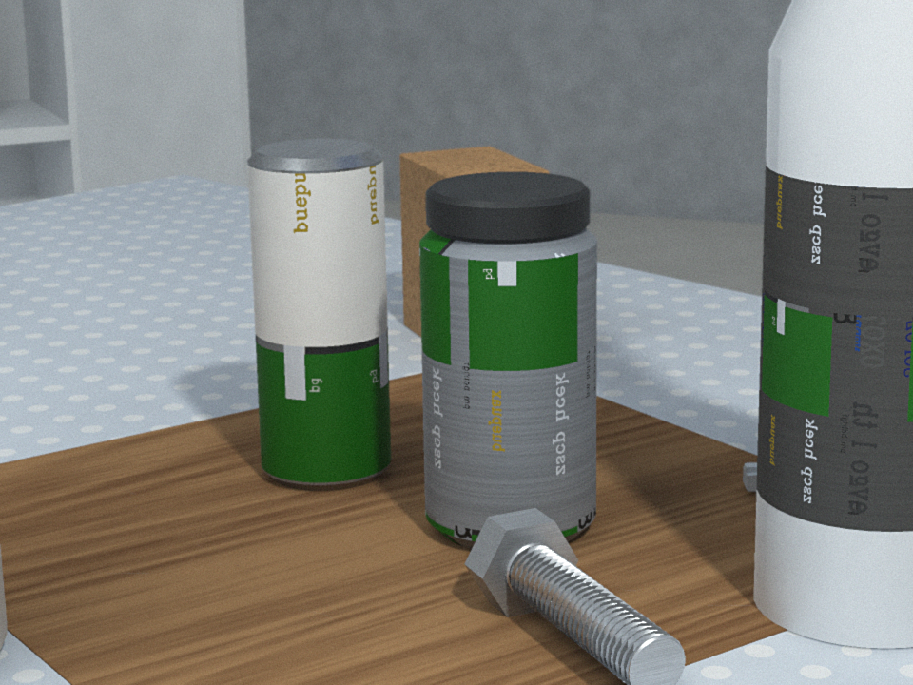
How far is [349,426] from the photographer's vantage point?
755mm

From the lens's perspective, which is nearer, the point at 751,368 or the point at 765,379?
the point at 765,379

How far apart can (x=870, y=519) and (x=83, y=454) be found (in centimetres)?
35.6

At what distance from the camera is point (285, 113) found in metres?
4.721

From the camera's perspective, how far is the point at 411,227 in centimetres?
97.6

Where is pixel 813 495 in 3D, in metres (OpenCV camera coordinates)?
(0.114, 0.049, 0.611)

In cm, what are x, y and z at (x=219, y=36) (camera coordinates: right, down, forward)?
(-26.2, -33.7, 211.6)

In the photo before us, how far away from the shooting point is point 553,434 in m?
0.683

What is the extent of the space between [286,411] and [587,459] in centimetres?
12.8

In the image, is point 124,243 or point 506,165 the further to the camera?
point 124,243

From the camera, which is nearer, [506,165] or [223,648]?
[223,648]

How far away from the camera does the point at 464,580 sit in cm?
67.4

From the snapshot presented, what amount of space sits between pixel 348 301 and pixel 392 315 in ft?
0.933

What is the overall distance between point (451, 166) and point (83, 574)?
33.3 cm

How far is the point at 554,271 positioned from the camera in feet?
2.189

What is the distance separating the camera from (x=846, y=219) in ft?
1.909

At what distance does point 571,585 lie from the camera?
608 millimetres
